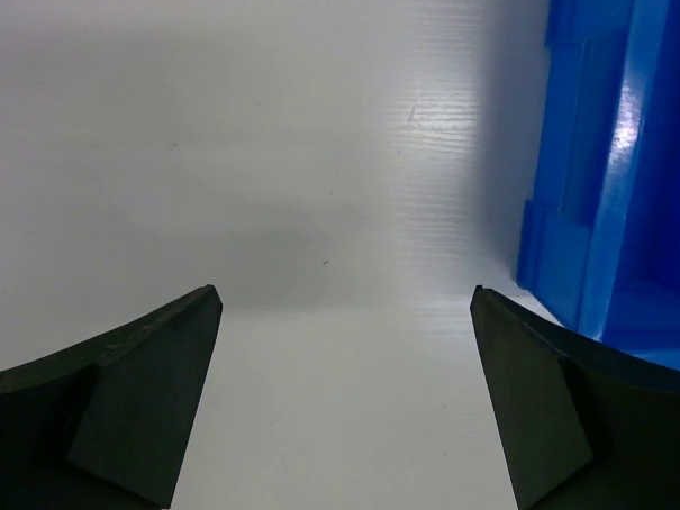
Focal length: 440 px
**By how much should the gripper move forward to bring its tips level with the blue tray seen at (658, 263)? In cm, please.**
7.2cm

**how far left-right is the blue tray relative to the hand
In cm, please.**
right: 18.0cm

